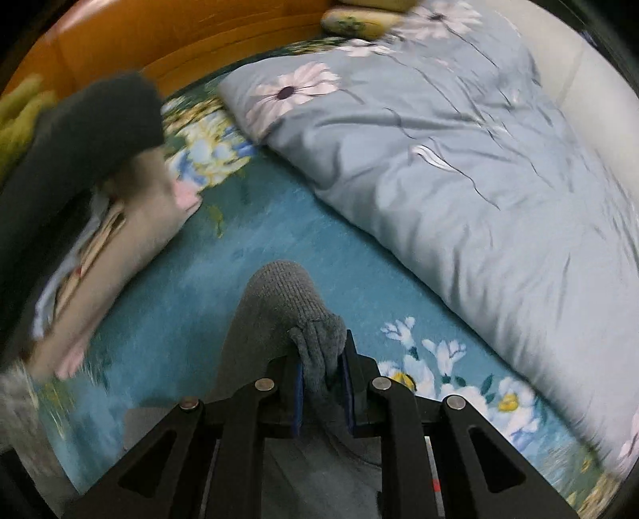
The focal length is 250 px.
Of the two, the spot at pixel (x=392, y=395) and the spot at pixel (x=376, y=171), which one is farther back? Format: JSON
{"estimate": "spot at pixel (x=376, y=171)"}
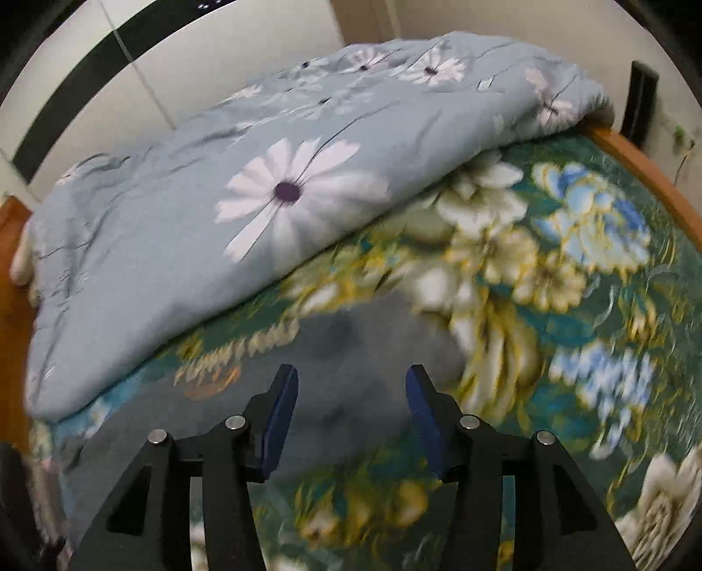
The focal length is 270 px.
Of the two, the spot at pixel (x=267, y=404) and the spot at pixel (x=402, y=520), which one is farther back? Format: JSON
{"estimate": "spot at pixel (x=402, y=520)"}
